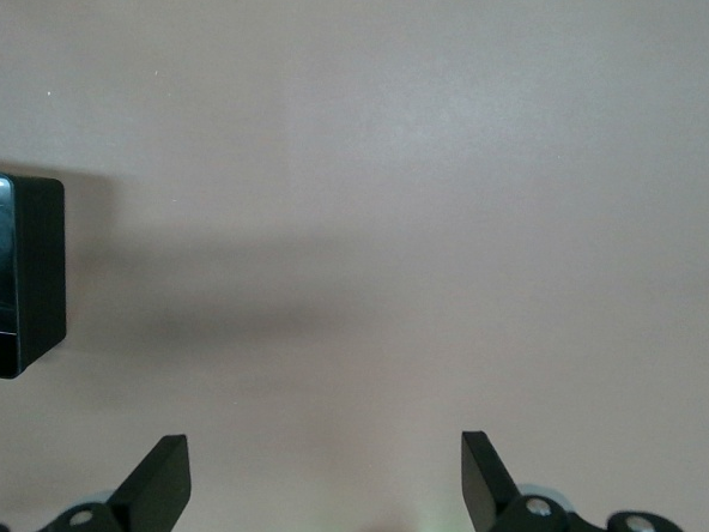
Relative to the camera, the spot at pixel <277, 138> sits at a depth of 580 mm.
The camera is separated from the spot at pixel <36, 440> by 679 mm.
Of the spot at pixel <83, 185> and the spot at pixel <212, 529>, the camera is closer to the spot at pixel <83, 185>.
